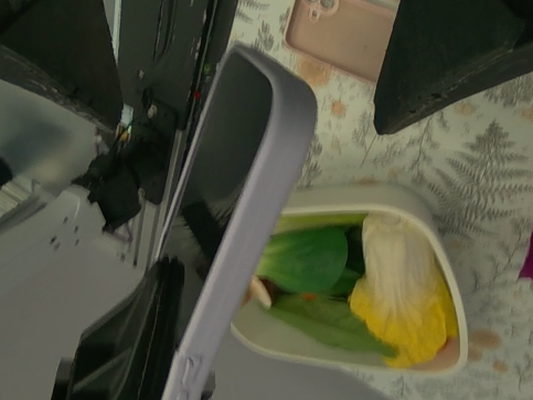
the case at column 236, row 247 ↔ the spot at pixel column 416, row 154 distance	42 cm
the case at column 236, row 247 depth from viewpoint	11 cm
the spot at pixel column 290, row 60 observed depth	48 cm
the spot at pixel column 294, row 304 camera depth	67 cm
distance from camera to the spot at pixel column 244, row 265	11 cm
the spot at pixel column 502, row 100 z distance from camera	42 cm
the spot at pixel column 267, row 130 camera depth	10 cm
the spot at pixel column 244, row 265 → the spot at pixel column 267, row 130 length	4 cm
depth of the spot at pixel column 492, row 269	54 cm
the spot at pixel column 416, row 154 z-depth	49 cm
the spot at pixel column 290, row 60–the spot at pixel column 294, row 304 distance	37 cm
